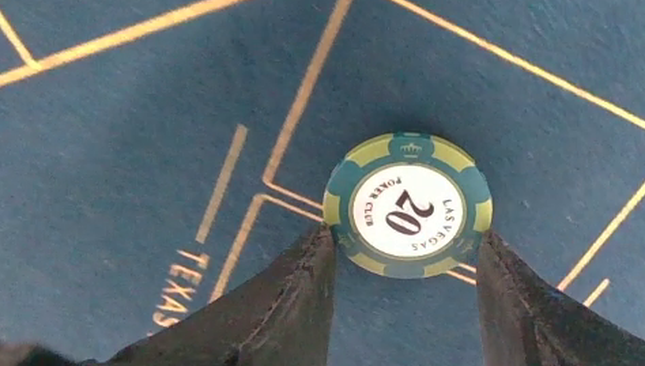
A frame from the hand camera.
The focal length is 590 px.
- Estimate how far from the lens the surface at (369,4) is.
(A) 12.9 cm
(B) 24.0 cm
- (A) 12.9 cm
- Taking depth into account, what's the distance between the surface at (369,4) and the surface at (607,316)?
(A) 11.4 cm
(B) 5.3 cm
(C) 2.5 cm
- (A) 11.4 cm
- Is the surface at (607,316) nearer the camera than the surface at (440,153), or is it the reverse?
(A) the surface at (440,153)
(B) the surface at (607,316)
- (A) the surface at (440,153)
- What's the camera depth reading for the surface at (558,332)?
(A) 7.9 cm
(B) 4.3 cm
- (A) 7.9 cm
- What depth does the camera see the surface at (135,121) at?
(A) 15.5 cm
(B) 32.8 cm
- (A) 15.5 cm
